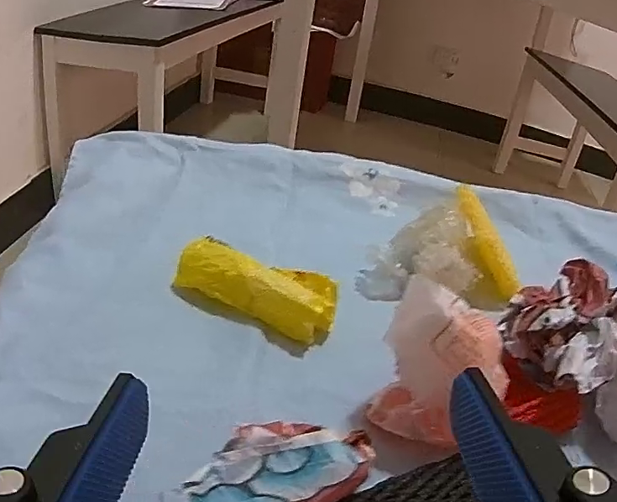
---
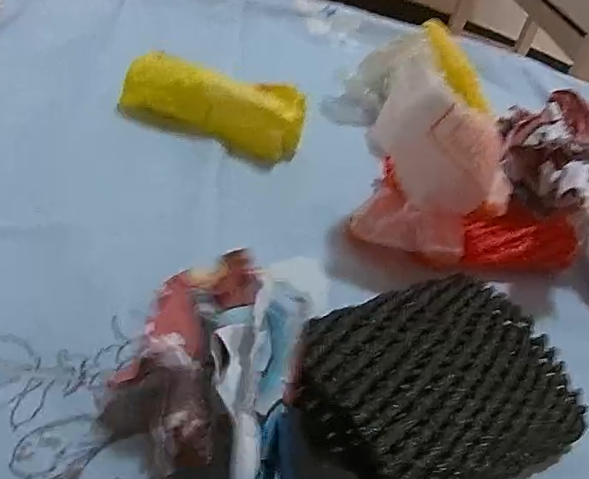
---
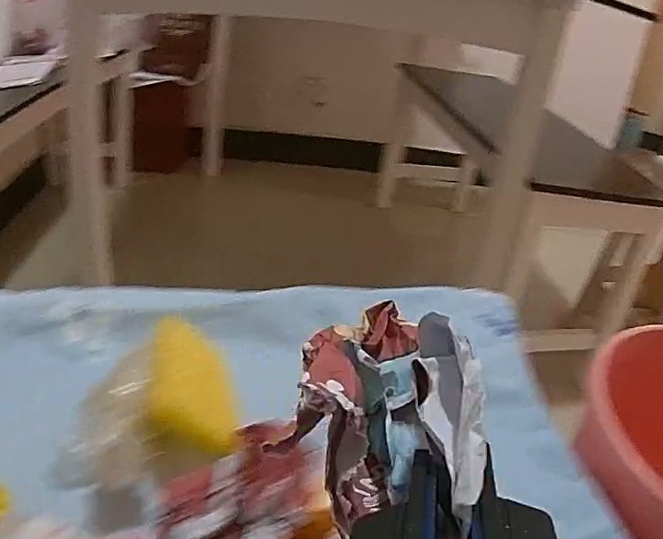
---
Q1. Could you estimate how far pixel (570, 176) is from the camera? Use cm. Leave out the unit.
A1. 86.1

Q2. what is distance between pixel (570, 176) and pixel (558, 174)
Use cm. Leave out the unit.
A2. 2.1

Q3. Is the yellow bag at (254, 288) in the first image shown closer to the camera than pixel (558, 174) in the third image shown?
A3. Yes

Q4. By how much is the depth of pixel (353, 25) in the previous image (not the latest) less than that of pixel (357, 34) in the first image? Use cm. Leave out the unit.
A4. 134.1

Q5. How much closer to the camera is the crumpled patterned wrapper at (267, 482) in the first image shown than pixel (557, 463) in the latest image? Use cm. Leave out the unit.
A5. 12.9

